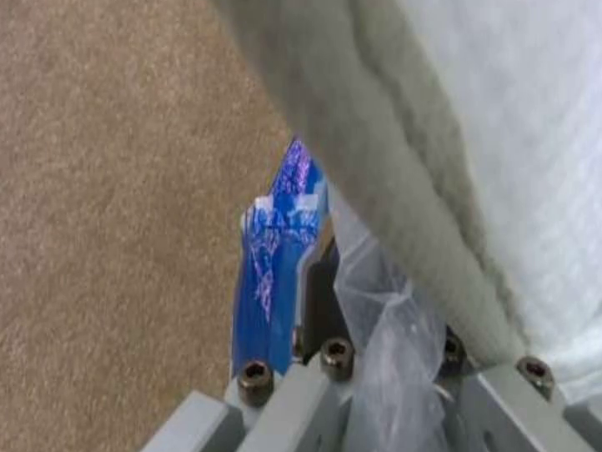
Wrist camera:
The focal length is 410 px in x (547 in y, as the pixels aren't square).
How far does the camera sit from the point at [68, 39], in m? 0.416 m
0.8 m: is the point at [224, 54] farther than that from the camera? No
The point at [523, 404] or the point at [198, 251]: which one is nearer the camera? The point at [523, 404]
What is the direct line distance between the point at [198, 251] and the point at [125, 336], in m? 0.081 m
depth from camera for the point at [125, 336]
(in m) 0.342 m
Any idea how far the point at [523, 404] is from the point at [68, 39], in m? 0.466 m
